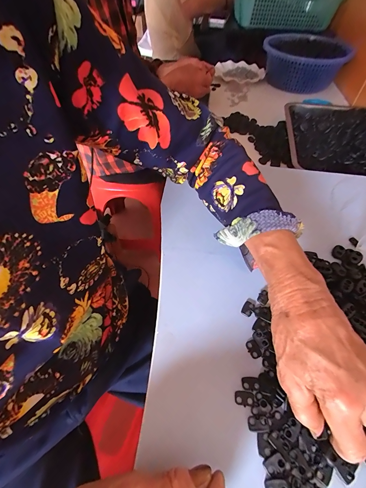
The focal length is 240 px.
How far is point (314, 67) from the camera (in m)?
0.808
